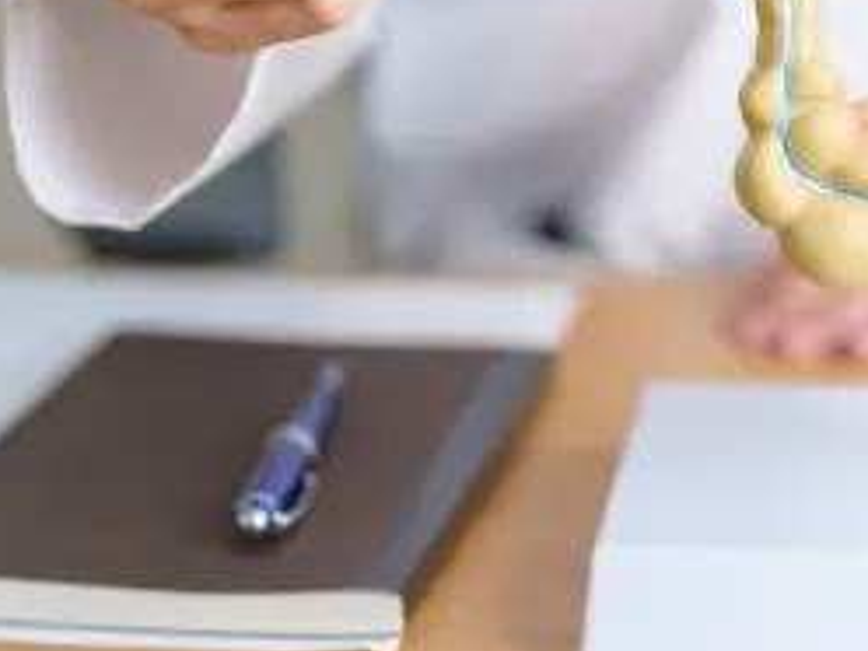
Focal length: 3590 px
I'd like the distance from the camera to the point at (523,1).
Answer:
about 136.2 cm
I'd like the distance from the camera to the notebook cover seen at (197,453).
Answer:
about 104.5 cm
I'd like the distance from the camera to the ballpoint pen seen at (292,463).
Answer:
about 101.0 cm
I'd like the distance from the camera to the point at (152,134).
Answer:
about 111.2 cm
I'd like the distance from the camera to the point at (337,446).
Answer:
about 105.0 cm
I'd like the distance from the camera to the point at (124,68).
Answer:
about 111.8 cm
